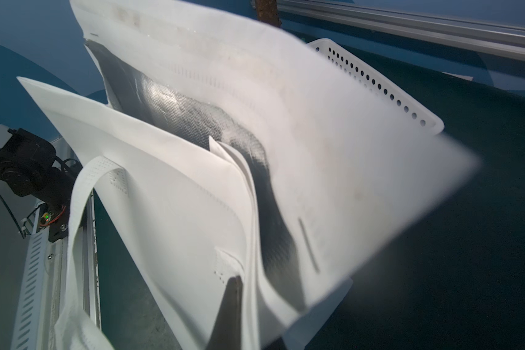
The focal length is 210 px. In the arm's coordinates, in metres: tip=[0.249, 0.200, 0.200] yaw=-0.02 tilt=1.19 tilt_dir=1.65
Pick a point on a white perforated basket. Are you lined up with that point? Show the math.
White perforated basket: pixel (374, 77)
Spot straight below the gripper: (274, 338)
Error right in the image ≈ 0.205 m
Error up in the image ≈ 0.313 m
Image right, in the arm's axes = (cos(yaw), sin(yaw)) = (cos(-0.02), sin(-0.02)) = (1.000, -0.020)
Image up, in the arm's axes = (-sin(yaw), cos(yaw)) = (0.020, 1.000)
Move = error right * image right + error up * image up = 0.205 * (1.000, -0.020) + 0.313 * (0.020, 1.000) = (0.211, 0.309) m
Target = tip + move = (0.249, 0.200) + (0.211, 0.309) = (0.460, 0.509) m
Distance to move = sqrt(0.211^2 + 0.309^2) = 0.374 m
Lined up (within 0.02 m)? 0.374 >= 0.02, so no
